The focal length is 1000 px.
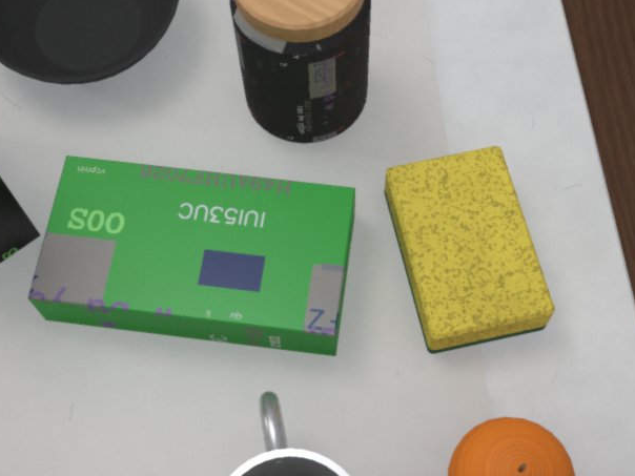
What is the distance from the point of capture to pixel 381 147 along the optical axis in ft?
2.000

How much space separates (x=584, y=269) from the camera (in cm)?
57.7

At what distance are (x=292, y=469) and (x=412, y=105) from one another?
247 mm

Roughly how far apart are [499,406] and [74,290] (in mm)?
240

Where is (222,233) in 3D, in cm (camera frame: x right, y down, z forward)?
(-5.2, -0.2, 54.8)

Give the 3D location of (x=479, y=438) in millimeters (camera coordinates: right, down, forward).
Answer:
(80, 98, 488)

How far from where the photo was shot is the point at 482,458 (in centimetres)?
47.9

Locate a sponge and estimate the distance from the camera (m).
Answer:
(467,250), 0.549 m

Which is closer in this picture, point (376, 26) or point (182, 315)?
point (182, 315)

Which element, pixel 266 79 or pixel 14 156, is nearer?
pixel 266 79

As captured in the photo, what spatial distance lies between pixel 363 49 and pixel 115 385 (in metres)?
0.231

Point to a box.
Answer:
[197,254]

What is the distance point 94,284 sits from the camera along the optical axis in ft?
1.763

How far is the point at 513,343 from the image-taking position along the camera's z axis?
0.561m

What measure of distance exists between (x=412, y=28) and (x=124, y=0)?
19.0cm

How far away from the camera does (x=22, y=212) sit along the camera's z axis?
0.560 metres

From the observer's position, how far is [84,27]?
0.646m

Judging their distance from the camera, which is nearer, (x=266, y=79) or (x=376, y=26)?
(x=266, y=79)

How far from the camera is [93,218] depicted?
553 millimetres

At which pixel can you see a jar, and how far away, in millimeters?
(302, 29), 504 millimeters
